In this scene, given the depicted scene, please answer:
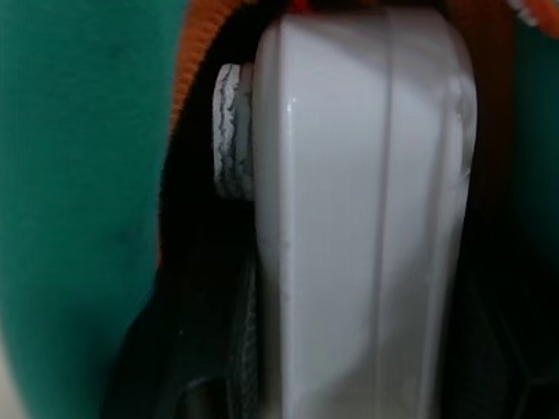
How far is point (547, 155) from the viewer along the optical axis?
62 millimetres

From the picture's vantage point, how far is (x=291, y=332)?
0.071 metres

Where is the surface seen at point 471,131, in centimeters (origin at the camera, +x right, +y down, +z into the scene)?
(2.3, -0.9, 6.4)

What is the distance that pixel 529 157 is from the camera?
0.208 ft

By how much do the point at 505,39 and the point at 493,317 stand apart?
34mm

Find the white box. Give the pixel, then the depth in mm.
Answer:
(365,263), 67 mm

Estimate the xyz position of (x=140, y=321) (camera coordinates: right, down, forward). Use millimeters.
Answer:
(-16, 13, 65)

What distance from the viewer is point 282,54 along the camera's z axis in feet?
0.208

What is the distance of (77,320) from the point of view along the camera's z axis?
6.7cm

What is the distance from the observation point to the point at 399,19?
6.8 cm

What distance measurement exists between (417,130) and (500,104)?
13mm

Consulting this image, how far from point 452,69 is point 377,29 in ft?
0.034

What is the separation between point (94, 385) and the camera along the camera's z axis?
7.0cm

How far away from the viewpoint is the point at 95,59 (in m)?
0.062
